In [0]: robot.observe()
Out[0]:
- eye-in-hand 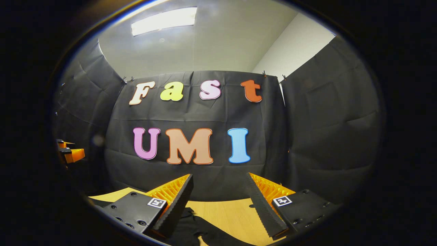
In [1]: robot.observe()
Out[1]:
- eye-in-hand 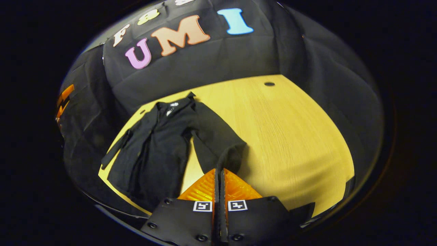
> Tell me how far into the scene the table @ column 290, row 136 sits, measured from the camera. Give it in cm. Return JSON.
{"estimate_cm": 26.3}
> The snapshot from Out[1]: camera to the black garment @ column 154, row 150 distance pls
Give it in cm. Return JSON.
{"estimate_cm": 34.1}
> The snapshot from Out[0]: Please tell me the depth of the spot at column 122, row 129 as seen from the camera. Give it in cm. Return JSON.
{"estimate_cm": 82.8}
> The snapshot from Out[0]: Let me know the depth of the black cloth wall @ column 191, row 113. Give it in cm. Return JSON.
{"estimate_cm": 93.7}
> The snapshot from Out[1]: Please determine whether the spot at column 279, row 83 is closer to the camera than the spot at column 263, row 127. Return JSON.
{"estimate": false}
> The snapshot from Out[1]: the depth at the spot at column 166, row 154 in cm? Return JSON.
{"estimate_cm": 31.5}
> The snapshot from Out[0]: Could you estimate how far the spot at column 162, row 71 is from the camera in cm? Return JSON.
{"estimate_cm": 204.2}
